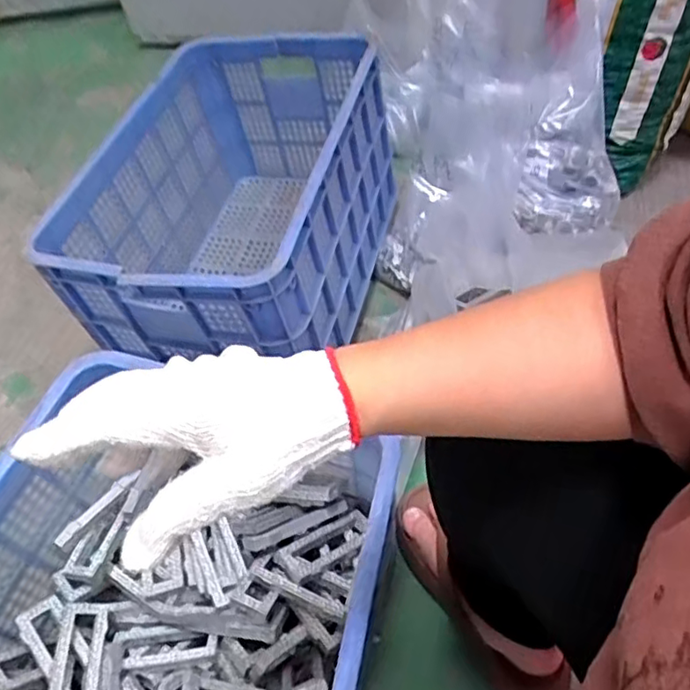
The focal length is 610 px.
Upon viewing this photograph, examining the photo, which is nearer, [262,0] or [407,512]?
[407,512]

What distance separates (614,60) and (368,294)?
0.534 meters

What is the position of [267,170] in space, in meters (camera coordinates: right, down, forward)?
(-0.145, -0.326, 1.123)

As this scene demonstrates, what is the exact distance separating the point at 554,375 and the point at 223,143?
904 mm

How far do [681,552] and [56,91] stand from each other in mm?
1506

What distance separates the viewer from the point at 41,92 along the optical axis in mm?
1371

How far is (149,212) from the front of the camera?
0.924m

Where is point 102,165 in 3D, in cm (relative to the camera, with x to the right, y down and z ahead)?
(-32.3, -24.0, 80.6)

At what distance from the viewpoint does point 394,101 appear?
1.134m

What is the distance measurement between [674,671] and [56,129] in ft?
4.553

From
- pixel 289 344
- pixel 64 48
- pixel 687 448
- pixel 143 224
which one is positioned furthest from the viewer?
pixel 64 48

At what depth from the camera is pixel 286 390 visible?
31.8cm

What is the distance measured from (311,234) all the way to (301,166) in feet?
1.397

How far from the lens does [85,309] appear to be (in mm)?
775

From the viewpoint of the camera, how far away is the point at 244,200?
1.118 m

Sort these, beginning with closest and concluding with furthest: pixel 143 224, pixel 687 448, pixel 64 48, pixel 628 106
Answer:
1. pixel 687 448
2. pixel 143 224
3. pixel 628 106
4. pixel 64 48

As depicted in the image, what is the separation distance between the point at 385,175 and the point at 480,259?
0.817 ft

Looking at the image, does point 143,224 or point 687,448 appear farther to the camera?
point 143,224

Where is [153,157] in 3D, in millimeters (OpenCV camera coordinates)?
(-291, -286, 918)

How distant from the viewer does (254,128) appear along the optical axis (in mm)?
1050

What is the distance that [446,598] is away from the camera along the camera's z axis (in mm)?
693

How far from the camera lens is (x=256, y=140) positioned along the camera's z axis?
1073 mm

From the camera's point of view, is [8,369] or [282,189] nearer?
[8,369]
